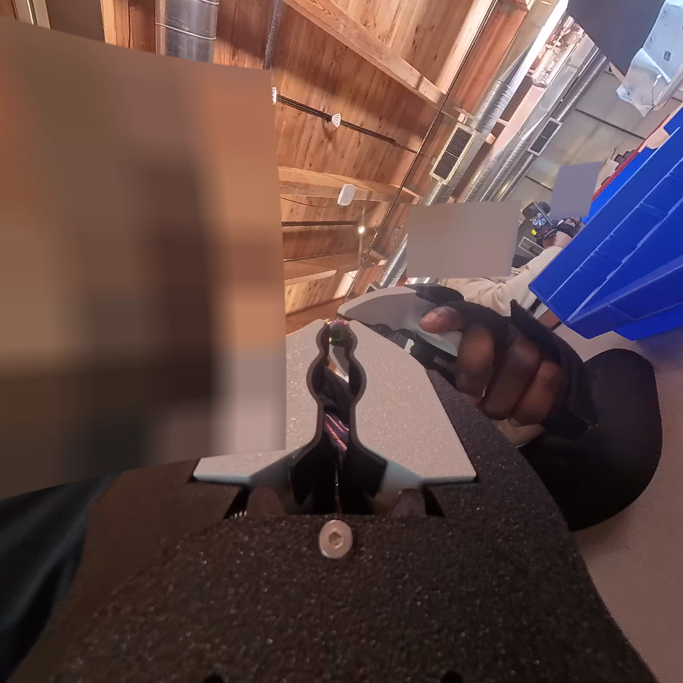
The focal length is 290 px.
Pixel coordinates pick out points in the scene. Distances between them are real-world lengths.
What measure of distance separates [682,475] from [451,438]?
14.4cm

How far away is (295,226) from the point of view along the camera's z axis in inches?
147.82

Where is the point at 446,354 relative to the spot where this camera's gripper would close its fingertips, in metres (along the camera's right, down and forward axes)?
(0.071, 0.016, 0.043)

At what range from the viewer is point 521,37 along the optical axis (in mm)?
3307

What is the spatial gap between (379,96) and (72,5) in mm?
3021

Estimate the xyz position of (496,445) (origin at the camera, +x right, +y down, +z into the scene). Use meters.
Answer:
(0.039, 0.026, 0.072)

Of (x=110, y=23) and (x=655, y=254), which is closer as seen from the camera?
(x=655, y=254)

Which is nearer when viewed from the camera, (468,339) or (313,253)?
(468,339)

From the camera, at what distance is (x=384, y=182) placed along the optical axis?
4.49 m

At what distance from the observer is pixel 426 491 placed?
62 millimetres

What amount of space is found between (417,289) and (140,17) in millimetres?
2743

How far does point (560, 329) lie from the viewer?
53.5 centimetres

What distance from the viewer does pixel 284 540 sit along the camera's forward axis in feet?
0.16

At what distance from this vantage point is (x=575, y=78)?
4844 millimetres

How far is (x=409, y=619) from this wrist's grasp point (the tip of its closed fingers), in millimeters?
115

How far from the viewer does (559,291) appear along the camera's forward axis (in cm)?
29.6

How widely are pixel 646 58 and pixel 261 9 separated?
8.187 ft

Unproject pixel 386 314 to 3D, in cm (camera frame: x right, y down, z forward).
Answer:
(2.5, -1.5, 16.0)

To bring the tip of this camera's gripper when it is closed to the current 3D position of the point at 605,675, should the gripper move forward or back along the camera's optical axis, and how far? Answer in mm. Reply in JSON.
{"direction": "back", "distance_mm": 107}

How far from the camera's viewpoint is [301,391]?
3.43 inches

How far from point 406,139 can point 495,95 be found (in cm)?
114.6

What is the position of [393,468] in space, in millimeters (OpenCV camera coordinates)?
(12, 29, 66)

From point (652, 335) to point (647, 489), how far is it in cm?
18.0

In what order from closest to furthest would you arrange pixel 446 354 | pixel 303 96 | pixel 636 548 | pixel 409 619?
pixel 409 619
pixel 636 548
pixel 446 354
pixel 303 96

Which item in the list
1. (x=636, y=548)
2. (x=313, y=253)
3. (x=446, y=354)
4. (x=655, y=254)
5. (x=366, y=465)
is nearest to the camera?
(x=366, y=465)

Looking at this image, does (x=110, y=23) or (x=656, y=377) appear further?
(x=110, y=23)

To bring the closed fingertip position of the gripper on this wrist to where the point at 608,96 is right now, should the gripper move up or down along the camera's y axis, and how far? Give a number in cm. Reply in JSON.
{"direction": "up", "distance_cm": 421.3}
